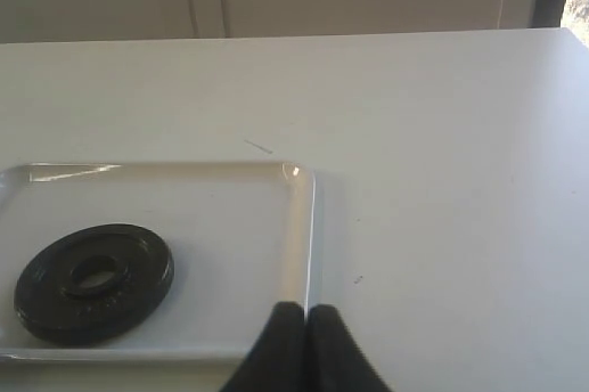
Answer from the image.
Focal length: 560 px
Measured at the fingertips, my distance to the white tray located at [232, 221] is 30.6 centimeters.
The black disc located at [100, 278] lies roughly 28.5 centimeters from the fingertips.
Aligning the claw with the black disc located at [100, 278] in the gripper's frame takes 13.1 centimeters to the left and 11.0 centimeters down.
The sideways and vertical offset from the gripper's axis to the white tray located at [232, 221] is 5.1 centimeters to the left and 9.5 centimeters down.
